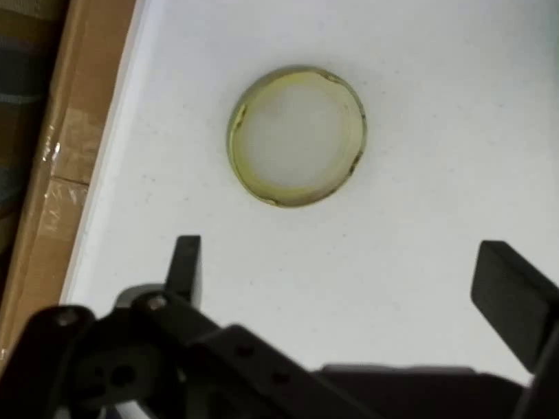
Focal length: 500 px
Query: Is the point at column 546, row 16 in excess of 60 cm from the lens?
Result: no
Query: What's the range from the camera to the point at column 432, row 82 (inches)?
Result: 10.1 in
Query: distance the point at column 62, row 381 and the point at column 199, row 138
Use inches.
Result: 6.3 in
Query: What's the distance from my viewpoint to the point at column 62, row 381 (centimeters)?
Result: 8.6 cm
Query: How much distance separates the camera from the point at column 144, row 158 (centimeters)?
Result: 23.0 cm
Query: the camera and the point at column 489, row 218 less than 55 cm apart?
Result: yes
